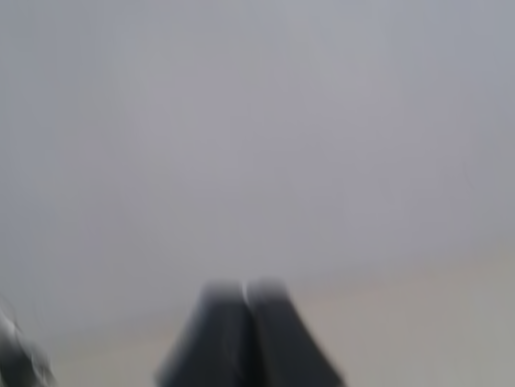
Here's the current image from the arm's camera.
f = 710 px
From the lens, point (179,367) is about 4 inches away.
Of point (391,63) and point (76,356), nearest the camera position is point (391,63).
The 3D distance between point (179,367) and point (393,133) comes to 20 inches.
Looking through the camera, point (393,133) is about 23 inches away.
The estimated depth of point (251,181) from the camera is 24 inches.
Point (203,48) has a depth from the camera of 22 inches.
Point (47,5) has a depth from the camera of 21 inches.
